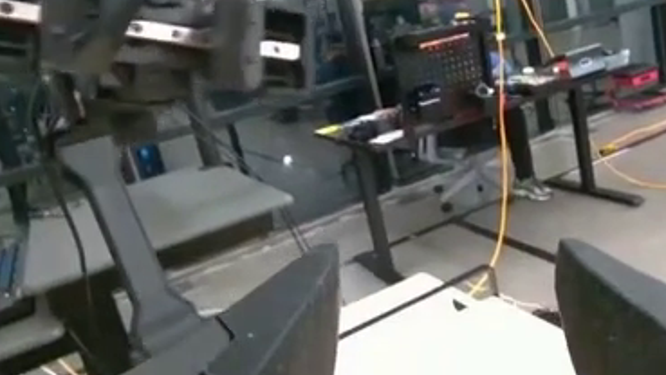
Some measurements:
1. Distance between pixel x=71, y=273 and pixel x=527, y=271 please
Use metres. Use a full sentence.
Going straight from pixel x=71, y=273 to pixel x=527, y=271 covers 2.11 m.
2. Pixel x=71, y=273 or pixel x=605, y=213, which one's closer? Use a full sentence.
Of pixel x=605, y=213 and pixel x=71, y=273, the shallower in depth is pixel x=71, y=273.
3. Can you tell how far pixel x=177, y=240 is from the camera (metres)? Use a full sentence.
Pixel x=177, y=240 is at a depth of 1.05 m.
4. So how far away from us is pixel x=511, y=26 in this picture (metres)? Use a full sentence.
In this image, the depth of pixel x=511, y=26 is roughly 4.32 m.
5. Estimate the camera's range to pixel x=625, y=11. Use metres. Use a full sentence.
Pixel x=625, y=11 has a depth from the camera of 4.81 m.
